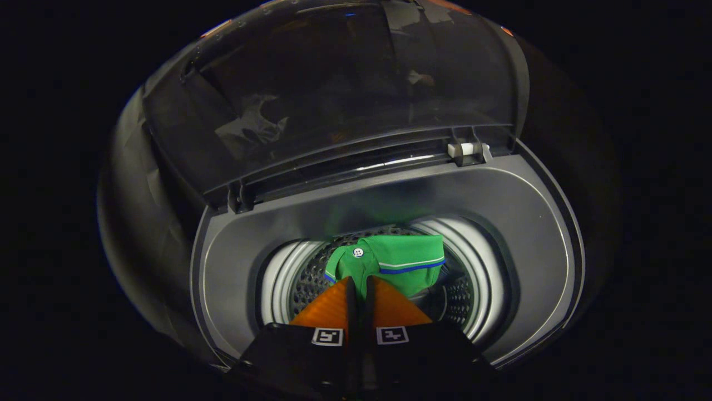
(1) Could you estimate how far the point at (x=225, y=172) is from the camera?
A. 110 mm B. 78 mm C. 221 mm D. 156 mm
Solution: D
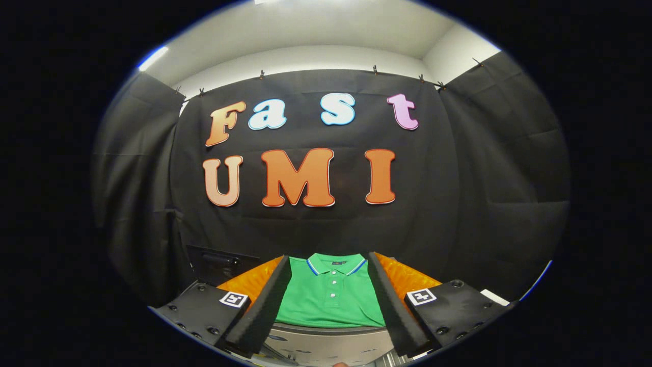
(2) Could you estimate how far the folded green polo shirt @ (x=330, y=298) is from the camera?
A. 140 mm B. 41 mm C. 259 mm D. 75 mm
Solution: C
